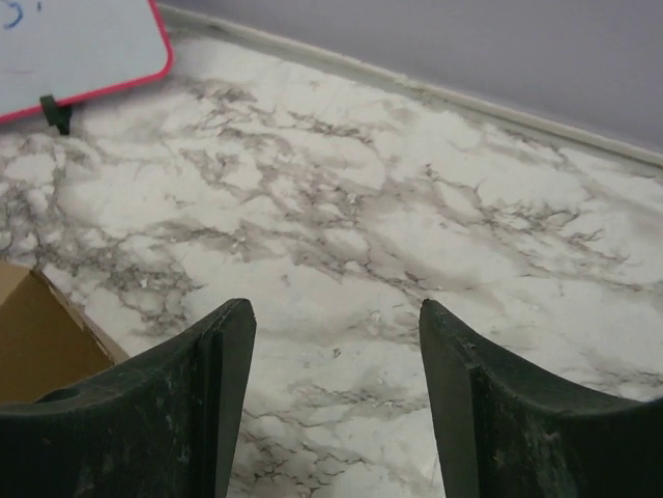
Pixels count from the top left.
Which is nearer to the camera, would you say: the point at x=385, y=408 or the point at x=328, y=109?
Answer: The point at x=385, y=408
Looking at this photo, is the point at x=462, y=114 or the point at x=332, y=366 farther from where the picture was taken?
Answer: The point at x=462, y=114
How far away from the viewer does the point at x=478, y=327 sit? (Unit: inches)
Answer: About 14.3 inches
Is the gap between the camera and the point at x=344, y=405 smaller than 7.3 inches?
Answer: Nope
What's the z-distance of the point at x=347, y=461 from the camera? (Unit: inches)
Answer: About 12.8 inches
